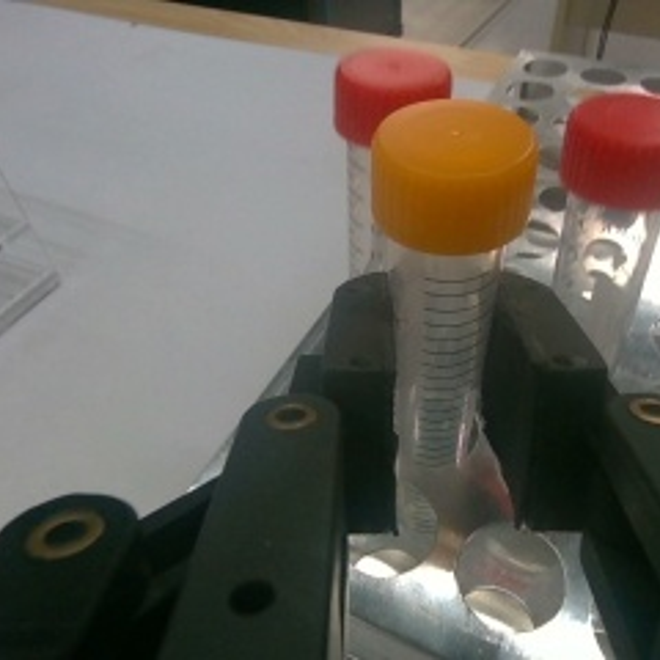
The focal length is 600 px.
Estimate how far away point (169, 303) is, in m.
0.257
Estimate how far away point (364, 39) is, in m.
0.506
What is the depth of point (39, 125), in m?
0.368
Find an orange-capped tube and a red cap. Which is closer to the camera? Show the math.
Orange-capped tube: at (455, 147), depth ≈ 6.2 cm
Red cap: at (389, 78), depth ≈ 10.2 cm
Compare the depths: 6.2 < 10.2
Closer: orange-capped tube
